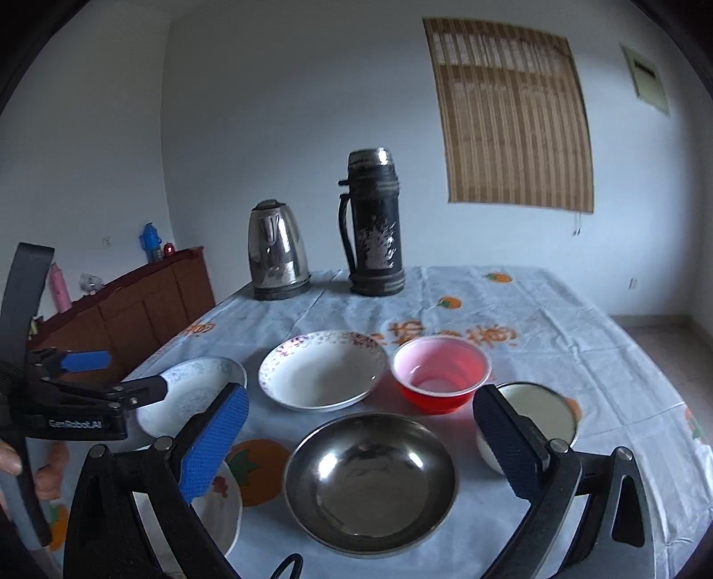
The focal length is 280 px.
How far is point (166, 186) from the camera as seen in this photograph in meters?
2.070

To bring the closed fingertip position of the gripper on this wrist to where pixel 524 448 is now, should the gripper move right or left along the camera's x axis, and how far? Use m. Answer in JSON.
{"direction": "right", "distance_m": 0.050}

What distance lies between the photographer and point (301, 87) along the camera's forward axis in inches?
58.88

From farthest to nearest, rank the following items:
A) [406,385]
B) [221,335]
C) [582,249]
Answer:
[582,249] → [221,335] → [406,385]

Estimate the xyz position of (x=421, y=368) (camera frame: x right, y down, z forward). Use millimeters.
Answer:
(81, 80, 344)

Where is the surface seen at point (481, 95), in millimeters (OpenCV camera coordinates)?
(833, -1440, 1310)

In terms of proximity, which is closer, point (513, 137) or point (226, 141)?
point (513, 137)

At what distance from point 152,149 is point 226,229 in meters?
1.304

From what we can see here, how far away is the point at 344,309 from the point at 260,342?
0.188 meters

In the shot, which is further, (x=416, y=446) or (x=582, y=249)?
(x=582, y=249)

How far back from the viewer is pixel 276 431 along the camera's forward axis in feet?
0.931

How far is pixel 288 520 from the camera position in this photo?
18.0 centimetres

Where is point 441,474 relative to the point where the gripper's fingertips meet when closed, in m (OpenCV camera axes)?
(0.059, 0.087, 0.039)

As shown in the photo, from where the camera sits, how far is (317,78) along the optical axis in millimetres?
1450

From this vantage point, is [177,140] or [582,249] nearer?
[582,249]

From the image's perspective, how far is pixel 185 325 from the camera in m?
2.065

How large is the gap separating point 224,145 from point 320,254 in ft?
4.218

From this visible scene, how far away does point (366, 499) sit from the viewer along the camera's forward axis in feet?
0.567

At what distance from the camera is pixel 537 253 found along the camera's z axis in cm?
165.0

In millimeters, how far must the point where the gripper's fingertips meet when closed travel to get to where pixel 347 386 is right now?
233

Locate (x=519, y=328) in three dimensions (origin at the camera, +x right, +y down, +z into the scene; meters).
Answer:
(0.288, 0.040, 0.432)

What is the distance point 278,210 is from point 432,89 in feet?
5.158

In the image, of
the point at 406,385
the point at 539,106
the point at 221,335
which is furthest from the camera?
the point at 539,106

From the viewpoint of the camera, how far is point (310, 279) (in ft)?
2.621

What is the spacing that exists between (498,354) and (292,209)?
1.887 m

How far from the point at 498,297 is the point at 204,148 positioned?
2.518 meters

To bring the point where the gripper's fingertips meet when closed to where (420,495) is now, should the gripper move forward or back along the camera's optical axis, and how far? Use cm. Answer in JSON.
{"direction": "forward", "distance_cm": 3.5}
